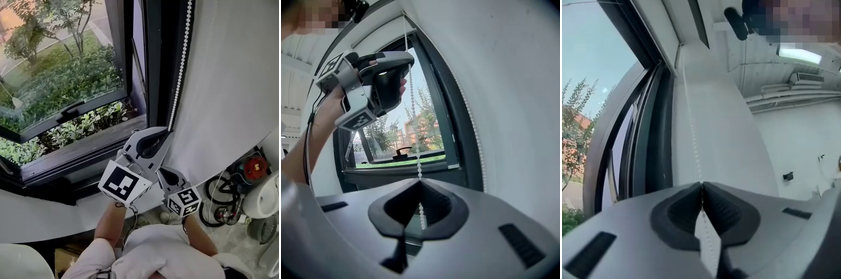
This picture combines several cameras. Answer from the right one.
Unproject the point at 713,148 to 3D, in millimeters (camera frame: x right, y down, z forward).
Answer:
(29, 22, 209)

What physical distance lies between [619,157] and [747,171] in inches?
13.27

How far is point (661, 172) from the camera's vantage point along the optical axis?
17.8cm

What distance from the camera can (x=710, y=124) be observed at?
9.26 inches

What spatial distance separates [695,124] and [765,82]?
6.895ft

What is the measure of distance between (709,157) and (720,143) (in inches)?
1.61

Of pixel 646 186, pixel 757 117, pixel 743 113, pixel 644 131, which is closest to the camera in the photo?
pixel 646 186

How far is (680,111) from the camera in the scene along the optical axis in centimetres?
28.1

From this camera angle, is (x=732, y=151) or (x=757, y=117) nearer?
(x=732, y=151)

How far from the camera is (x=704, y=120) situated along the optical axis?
245 millimetres

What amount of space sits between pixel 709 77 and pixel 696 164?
32.8 cm

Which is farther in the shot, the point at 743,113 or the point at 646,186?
the point at 743,113

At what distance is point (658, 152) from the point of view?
0.646ft

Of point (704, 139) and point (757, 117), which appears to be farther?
point (757, 117)

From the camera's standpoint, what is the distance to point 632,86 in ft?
0.917

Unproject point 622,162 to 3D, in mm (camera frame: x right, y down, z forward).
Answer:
(-216, 64, 199)

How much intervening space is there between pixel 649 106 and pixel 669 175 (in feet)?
0.630

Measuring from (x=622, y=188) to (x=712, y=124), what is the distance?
27.6cm

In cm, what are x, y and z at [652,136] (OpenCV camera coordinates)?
(-12.5, -0.8, 21.5)

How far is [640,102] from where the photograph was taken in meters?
0.223

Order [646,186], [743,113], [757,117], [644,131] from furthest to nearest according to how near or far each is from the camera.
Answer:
[757,117] > [743,113] > [644,131] > [646,186]

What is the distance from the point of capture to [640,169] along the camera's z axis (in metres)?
0.156

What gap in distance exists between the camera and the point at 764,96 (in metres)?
1.437
